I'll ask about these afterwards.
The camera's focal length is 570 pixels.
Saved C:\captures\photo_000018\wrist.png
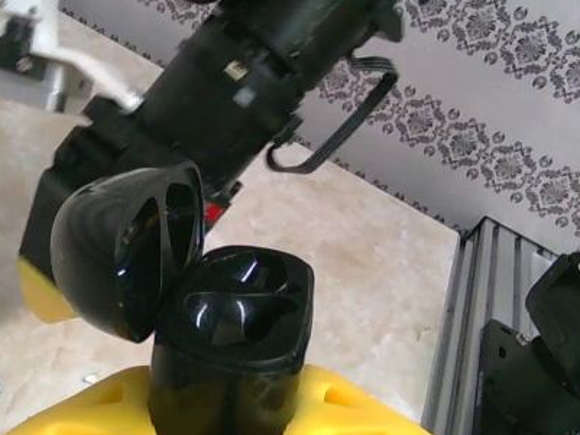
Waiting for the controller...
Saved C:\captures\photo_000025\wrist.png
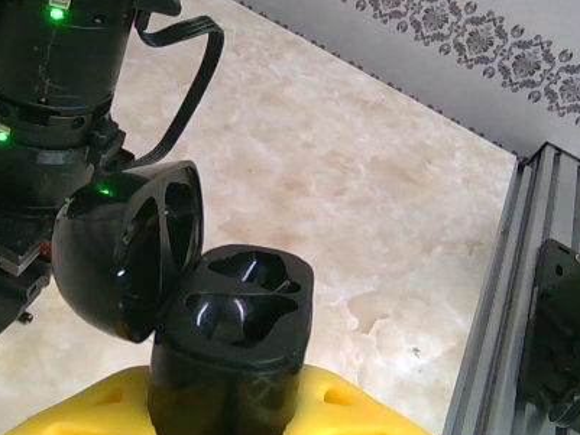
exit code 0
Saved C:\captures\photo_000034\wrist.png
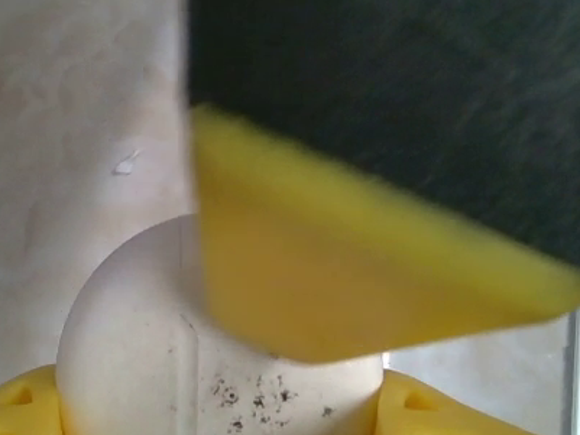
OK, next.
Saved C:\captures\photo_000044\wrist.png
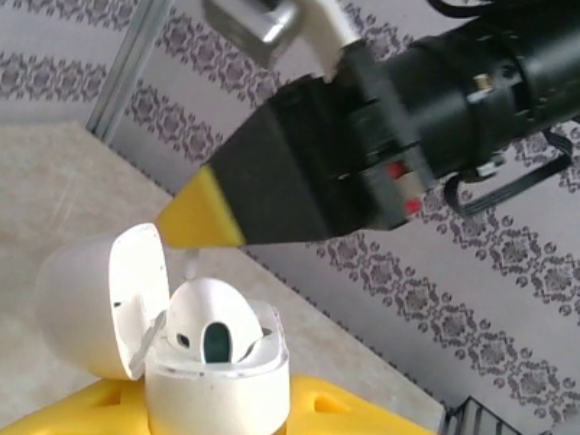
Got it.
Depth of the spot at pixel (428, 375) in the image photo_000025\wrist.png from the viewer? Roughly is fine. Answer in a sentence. It's about 40 centimeters away.
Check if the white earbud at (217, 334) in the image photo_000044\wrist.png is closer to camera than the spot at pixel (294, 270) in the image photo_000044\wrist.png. Yes.
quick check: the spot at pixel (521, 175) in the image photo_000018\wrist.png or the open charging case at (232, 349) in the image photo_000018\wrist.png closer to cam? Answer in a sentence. The open charging case at (232, 349) in the image photo_000018\wrist.png sits closer.
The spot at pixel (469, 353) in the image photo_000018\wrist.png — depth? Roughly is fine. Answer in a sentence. The camera is 55 centimeters from the spot at pixel (469, 353) in the image photo_000018\wrist.png.
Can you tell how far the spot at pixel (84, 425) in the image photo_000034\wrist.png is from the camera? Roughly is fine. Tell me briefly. Maybe 7 centimeters.
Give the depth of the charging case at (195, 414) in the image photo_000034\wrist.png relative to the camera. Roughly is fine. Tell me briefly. About 8 centimeters from the camera.
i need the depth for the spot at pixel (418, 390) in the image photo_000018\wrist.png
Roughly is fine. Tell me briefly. Close to 48 centimeters.
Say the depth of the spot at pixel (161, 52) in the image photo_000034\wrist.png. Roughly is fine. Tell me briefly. About 27 centimeters.
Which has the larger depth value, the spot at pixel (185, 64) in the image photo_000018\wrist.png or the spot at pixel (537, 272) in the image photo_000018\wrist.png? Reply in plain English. Looks like the spot at pixel (537, 272) in the image photo_000018\wrist.png.
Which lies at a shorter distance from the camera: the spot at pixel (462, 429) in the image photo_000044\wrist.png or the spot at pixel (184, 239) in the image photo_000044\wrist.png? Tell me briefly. the spot at pixel (184, 239) in the image photo_000044\wrist.png
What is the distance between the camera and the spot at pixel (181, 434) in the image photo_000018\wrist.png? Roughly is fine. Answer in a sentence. I'd estimate 7 centimeters.
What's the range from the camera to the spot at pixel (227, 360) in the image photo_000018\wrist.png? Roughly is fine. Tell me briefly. About 7 centimeters from the camera.
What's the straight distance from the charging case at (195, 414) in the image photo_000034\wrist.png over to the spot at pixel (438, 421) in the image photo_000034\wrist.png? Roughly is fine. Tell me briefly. Best guess: 3 centimeters.
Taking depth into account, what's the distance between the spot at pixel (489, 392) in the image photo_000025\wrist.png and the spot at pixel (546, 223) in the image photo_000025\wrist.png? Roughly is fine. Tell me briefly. 25 centimeters or so.
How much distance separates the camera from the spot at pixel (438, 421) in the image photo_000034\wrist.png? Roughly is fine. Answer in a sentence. The spot at pixel (438, 421) in the image photo_000034\wrist.png sits about 8 centimeters away.
